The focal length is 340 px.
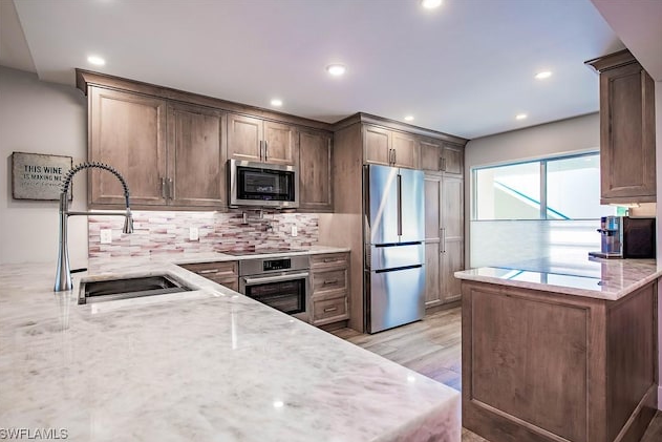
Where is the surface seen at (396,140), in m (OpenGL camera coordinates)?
(0.78, 0.97, -4.07)

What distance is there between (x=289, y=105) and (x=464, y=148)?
2.82 m

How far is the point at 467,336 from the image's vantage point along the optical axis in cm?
201

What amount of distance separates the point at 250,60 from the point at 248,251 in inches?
76.4

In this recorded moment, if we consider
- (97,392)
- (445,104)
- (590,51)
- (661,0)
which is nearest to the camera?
(97,392)

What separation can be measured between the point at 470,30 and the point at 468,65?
504 mm

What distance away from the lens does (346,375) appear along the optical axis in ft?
1.97

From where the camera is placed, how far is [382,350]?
10.6 feet

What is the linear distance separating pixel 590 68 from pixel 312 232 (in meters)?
3.09

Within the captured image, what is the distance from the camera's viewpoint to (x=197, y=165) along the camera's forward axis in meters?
3.15

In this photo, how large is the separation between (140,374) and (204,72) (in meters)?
2.57

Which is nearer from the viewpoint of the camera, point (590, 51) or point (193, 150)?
point (590, 51)

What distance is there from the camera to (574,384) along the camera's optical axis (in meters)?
1.60

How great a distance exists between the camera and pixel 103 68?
256cm

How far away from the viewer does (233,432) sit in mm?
436

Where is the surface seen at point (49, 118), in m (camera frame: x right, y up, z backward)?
(-2.30, 0.84, -2.76)

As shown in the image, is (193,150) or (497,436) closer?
(497,436)

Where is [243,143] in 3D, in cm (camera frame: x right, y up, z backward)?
(-88, 78, -342)

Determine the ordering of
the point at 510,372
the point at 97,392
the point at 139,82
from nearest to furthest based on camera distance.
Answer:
the point at 97,392 < the point at 510,372 < the point at 139,82

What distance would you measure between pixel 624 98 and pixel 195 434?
10.4 feet

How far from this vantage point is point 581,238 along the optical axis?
12.6 feet

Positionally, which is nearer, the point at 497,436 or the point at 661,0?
the point at 661,0

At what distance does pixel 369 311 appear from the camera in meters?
3.65
